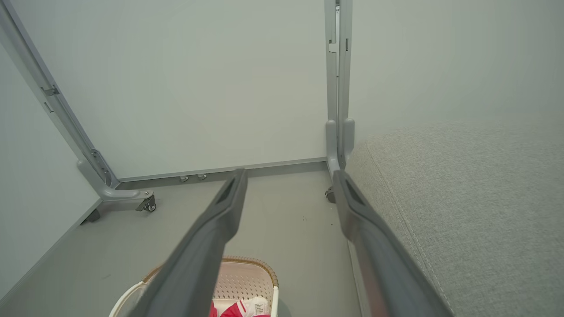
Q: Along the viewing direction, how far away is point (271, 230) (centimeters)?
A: The camera is separated from point (271, 230) by 70.7 centimeters.
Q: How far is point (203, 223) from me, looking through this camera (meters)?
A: In camera coordinates, point (203, 223) has a depth of 0.078 meters.
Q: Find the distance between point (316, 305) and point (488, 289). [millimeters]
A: Measured in 3D, the distance from point (316, 305) to point (488, 289) is 404 millimeters.
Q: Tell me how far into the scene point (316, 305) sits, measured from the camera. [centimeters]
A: Point (316, 305) has a depth from the camera of 49.9 centimeters.
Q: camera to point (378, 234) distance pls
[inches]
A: Relative to the camera, point (378, 234) sits at a depth of 2.9 inches.
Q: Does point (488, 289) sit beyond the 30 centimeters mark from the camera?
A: No.
